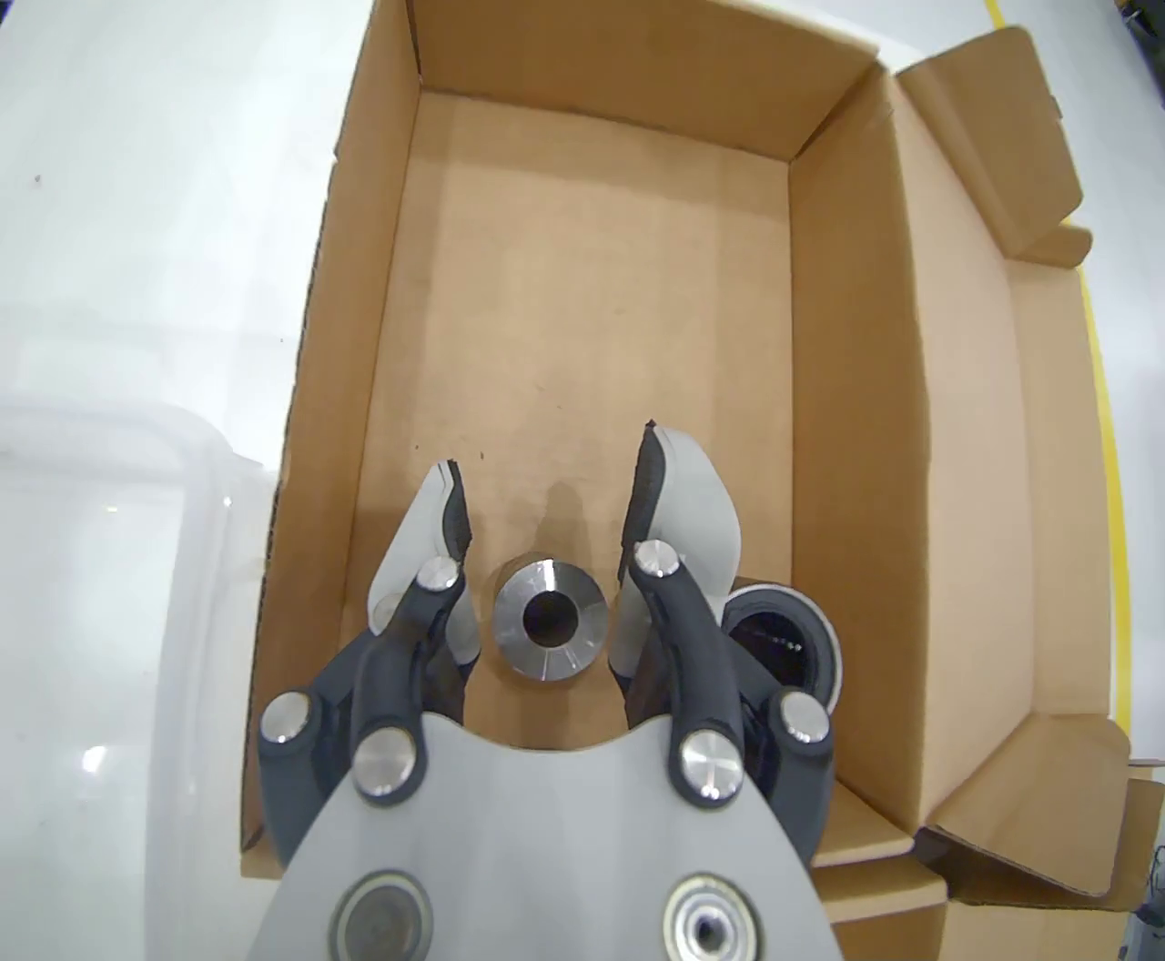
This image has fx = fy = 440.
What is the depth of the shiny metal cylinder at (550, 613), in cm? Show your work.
Actual size ≈ 3.9 cm
Edge pixels: (550, 559), (550, 681)
Apparent size = 681 − 559 = 122 px
Depth = focal length × actual size ÷ apparent size = 440 × 3.9 ÷ 122 = 14.1 cm
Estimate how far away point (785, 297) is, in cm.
22.8
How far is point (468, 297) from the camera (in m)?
0.202
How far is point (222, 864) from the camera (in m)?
0.160
